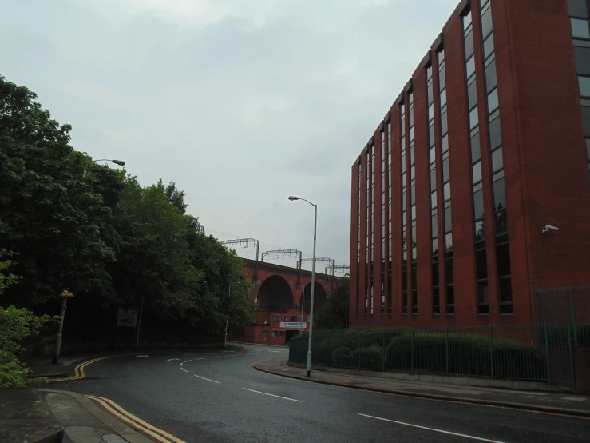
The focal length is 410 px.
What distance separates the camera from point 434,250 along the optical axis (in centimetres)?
2722

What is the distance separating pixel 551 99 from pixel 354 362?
1648 cm

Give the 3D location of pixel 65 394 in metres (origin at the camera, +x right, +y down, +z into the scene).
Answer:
(-6.74, 5.08, 12.16)

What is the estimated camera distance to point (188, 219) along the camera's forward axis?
45.2 meters

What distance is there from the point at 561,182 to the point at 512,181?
6.56 feet

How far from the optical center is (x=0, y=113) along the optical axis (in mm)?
20078

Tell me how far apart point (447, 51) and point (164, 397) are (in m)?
25.8

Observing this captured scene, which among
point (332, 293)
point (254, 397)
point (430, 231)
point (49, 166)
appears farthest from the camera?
point (332, 293)

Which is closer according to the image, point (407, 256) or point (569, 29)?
point (569, 29)

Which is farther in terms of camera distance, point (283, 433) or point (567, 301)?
point (567, 301)

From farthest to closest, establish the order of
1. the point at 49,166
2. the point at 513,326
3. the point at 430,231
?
the point at 430,231
the point at 49,166
the point at 513,326

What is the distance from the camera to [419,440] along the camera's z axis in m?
7.54

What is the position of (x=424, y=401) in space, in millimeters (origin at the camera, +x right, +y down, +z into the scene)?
(3993, 5558, 12773)

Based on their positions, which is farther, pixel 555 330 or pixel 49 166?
pixel 49 166

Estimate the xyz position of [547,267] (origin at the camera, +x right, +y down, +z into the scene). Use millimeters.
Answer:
(10975, 1997, 18000)

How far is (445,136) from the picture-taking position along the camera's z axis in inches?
1064

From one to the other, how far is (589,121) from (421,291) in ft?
45.0

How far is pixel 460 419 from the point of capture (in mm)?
9625

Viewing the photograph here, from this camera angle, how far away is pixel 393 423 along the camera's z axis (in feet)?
29.7

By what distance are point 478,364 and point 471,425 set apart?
7.85 metres

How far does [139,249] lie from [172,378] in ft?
56.8

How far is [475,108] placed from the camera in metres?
23.5

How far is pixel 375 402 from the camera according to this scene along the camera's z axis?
488 inches
